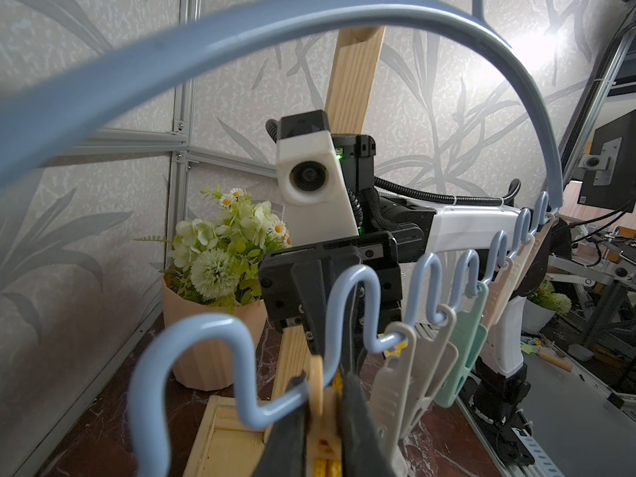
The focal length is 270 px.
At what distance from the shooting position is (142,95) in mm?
54

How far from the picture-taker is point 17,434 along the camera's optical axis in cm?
35.5

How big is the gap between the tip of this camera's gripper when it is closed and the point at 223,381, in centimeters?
47.5

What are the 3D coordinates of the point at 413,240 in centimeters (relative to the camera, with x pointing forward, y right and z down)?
(27.0, 9.8, 0.2)

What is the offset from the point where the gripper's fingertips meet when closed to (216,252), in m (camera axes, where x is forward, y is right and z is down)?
(0.280, -0.143, -0.032)

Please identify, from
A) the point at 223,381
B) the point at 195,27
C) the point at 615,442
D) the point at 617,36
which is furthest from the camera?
the point at 617,36

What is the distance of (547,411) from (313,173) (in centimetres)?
86.1

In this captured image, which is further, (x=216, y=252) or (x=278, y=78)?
(x=278, y=78)

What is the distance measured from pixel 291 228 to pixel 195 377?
0.424 m

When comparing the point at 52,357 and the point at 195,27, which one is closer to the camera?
the point at 195,27

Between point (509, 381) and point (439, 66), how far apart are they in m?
0.686

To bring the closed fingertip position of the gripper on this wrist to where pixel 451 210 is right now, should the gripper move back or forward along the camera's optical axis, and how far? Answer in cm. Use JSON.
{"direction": "forward", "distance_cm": 21.9}

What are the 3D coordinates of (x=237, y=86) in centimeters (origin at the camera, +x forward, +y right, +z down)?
(64.3, -19.1, -33.9)

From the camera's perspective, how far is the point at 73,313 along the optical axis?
1.393ft

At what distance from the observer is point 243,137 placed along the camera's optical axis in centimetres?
67.6

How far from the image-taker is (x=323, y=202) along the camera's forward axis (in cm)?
15.5

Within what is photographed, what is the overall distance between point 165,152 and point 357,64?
1.678 feet

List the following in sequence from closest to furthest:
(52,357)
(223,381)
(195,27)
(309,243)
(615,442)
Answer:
1. (195,27)
2. (309,243)
3. (52,357)
4. (223,381)
5. (615,442)

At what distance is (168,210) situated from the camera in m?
0.678

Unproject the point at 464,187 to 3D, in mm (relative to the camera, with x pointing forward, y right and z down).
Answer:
(761, 427, -140)

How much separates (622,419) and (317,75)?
112.4 centimetres

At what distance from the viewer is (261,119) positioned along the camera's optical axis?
667 millimetres

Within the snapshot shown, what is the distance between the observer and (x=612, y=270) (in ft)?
2.444

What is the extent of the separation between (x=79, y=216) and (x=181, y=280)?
0.560 feet

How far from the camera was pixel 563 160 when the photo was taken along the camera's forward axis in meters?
0.744

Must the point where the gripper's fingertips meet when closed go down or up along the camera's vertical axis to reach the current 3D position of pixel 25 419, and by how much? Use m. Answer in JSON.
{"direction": "down", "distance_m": 0.174}

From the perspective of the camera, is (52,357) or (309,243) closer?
(309,243)
